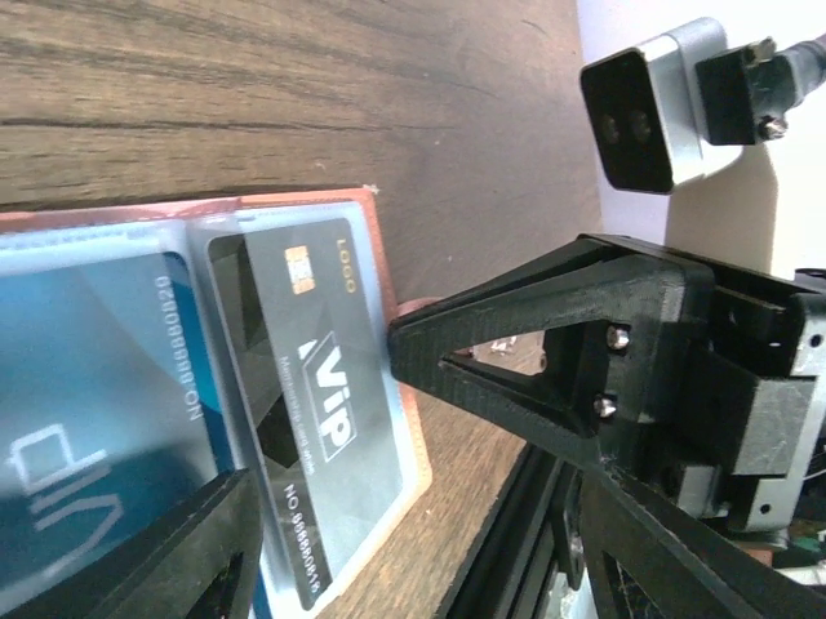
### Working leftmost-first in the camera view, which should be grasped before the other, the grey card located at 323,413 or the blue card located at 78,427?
The blue card

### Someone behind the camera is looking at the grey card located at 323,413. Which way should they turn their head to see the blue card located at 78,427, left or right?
Left

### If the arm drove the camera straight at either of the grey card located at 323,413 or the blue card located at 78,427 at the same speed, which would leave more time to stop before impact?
The grey card

